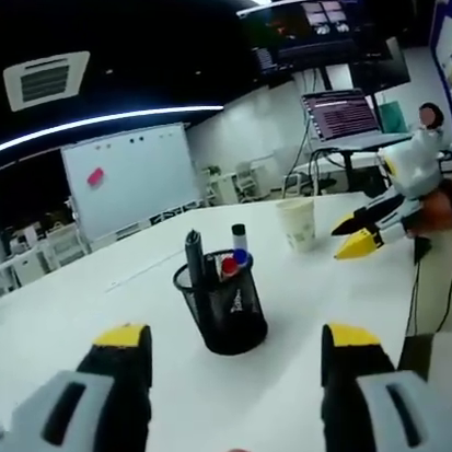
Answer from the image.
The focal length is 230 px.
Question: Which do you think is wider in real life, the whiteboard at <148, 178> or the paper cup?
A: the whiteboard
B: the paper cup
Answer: A

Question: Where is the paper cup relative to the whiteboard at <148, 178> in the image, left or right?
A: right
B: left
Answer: A

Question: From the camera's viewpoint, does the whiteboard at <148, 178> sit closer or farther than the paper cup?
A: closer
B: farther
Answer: B

